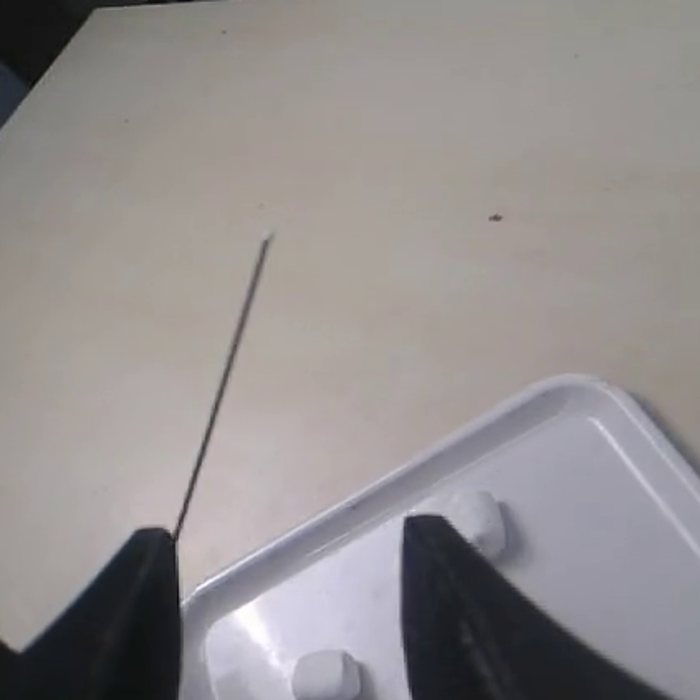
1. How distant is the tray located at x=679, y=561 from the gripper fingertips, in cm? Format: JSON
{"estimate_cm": 28.2}
